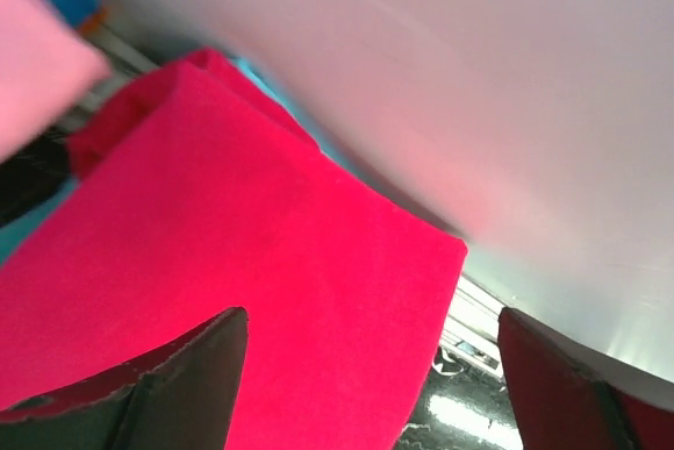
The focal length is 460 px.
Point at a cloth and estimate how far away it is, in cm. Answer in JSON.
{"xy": [207, 208], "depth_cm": 20.0}
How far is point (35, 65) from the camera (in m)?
0.166
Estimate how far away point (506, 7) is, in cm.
9.8
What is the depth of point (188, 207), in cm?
19.6
